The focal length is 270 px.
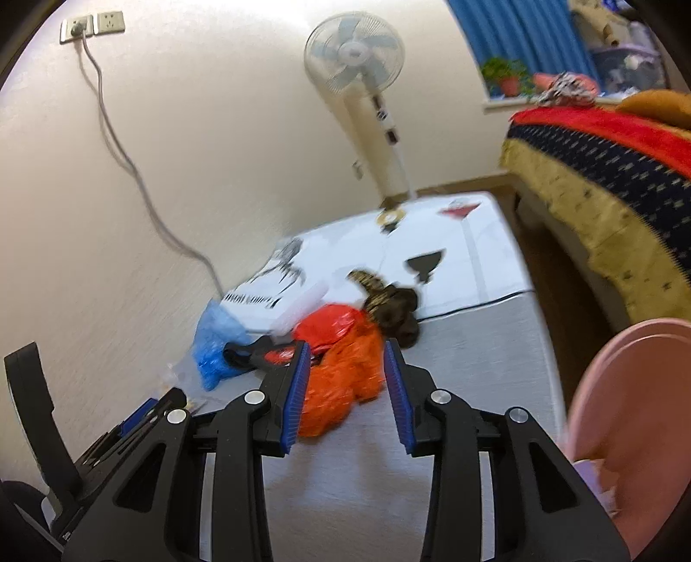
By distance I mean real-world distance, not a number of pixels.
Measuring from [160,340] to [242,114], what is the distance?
1.800ft

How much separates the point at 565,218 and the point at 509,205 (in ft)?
2.427

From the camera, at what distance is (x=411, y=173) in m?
1.360

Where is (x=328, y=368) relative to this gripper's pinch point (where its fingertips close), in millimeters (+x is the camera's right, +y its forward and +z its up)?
(-14, 71, -29)

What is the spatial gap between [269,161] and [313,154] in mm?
272

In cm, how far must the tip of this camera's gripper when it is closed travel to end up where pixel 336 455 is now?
10.2

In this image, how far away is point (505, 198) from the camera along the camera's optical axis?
3.739ft

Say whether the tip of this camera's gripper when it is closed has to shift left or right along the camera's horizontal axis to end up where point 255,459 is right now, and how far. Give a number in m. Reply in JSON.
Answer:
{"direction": "left", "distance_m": 0.025}

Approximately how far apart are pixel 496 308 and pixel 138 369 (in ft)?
1.501

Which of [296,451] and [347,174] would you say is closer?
[296,451]

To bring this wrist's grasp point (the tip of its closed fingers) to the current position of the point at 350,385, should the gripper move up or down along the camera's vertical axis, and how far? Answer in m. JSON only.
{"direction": "down", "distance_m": 0.038}

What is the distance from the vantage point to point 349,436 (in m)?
0.182

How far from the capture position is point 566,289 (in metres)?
0.598

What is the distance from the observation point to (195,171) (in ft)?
1.354

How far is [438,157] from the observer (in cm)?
127.1

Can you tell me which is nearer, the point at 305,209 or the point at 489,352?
the point at 489,352

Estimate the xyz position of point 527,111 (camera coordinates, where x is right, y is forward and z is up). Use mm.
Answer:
(619, 598, 586)

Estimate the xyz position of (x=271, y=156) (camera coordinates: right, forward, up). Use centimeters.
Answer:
(-19.7, 63.7, 34.2)

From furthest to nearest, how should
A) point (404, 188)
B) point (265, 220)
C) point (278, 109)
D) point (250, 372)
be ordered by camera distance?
1. point (404, 188)
2. point (278, 109)
3. point (265, 220)
4. point (250, 372)

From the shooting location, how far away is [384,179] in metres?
1.437

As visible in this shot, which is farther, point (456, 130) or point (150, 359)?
point (456, 130)

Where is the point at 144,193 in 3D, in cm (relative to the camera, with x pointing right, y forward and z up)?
(-32.1, 31.6, 14.5)

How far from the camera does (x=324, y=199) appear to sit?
87.6 centimetres

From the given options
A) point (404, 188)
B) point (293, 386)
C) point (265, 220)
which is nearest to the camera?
point (293, 386)

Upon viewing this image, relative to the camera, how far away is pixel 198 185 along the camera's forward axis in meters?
0.422

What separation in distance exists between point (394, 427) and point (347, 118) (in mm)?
1425

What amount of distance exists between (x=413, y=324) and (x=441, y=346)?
3.3cm
